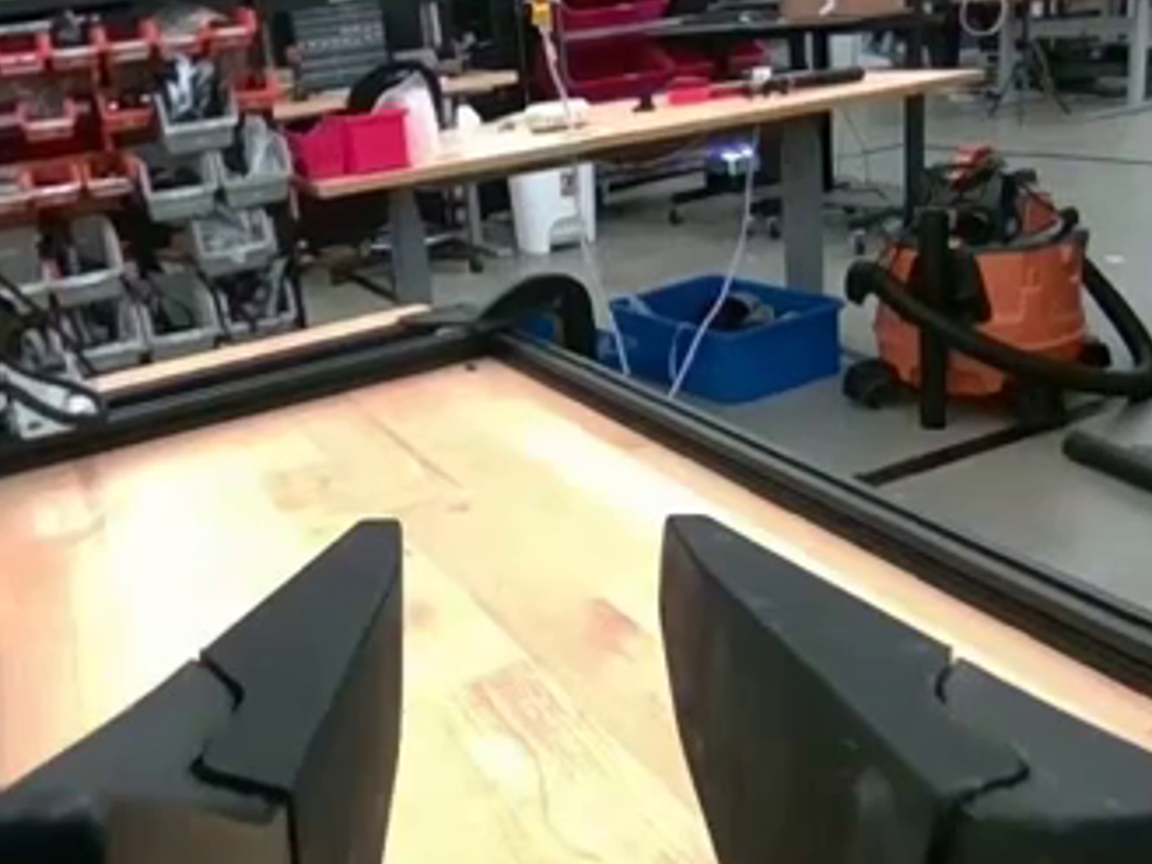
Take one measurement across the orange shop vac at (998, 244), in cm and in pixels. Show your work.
Real size ≈ 53.9 cm
Edge pixels: (996, 154), (1003, 399)
Size in the image = √((1003 - 996)² + (399 - 154)²) = 245 px
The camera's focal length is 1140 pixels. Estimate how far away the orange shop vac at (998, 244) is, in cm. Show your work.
Distance from the camera = focal length · real size / size in the image = 1140 · 53.9 / 245 = 250.8 cm
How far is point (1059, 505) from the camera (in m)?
2.115
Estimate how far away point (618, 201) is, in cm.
445.4
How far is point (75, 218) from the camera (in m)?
2.248
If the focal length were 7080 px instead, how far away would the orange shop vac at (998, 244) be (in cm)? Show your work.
Distance from the camera = focal length · real size / size in the image = 7080 · 53.9 / 245 = 1557.6 cm
